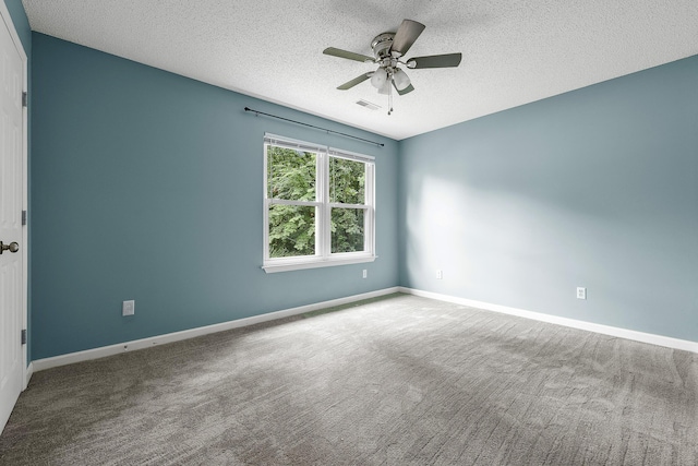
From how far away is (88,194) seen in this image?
2562 mm

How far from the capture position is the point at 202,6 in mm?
2102

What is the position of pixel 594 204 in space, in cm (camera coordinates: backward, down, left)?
(-329, -30, -263)

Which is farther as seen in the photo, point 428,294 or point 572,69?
point 428,294

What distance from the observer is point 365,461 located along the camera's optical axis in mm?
1470

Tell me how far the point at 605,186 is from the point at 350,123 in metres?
3.15

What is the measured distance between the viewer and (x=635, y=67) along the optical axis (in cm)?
291

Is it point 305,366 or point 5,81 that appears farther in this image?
point 305,366

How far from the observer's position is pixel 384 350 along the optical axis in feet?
9.16

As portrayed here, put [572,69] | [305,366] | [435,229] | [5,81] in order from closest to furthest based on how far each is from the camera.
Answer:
[5,81] → [305,366] → [572,69] → [435,229]

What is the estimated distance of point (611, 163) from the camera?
318 centimetres

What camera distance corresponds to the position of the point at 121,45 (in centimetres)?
255

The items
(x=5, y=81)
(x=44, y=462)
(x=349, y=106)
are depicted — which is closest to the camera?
(x=44, y=462)

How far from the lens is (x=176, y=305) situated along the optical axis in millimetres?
3004

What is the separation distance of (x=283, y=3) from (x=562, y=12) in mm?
1935

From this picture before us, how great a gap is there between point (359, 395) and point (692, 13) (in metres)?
3.50

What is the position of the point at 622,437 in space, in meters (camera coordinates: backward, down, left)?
(-1.65, 1.09, -1.46)

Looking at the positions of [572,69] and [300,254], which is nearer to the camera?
[572,69]

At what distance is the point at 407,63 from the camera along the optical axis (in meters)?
2.31

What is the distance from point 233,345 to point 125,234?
4.56 feet

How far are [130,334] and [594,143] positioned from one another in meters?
4.97

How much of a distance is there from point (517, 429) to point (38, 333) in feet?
11.1

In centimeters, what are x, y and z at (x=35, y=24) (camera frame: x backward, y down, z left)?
(-228, -154, 232)
